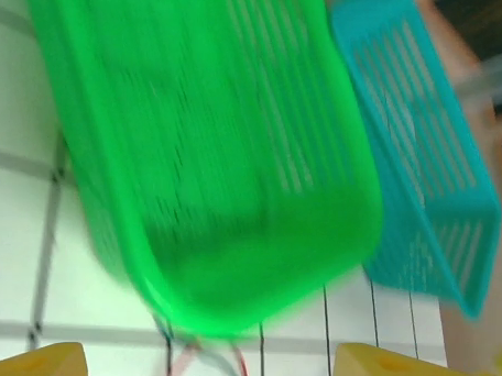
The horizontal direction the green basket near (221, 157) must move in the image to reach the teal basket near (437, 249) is right.
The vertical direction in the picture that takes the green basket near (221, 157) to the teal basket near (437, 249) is down.
